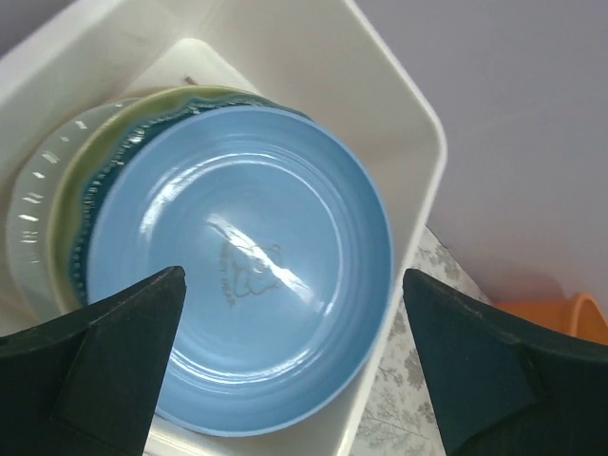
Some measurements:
[request] From where the camera sits, does the spot at pixel (316, 291) lie nearer than the spot at pixel (527, 31)?
[reply] Yes
[request] Relative to the camera, is the spot at pixel (343, 22) farther off than the spot at pixel (321, 317)?
[reply] Yes
[request] At what distance from the camera does the spot at pixel (314, 380) appear, in cm? Just the number.
[reply] 25.2
[request] What is the depth separation between the spot at pixel (238, 268) and the spot at pixel (587, 29), the farther of the two, in cm? Just the number.
[reply] 8.5
[request] How far does the spot at pixel (587, 29) sit from the spot at pixel (316, 291), in cm? Just the number.
[reply] 33.4
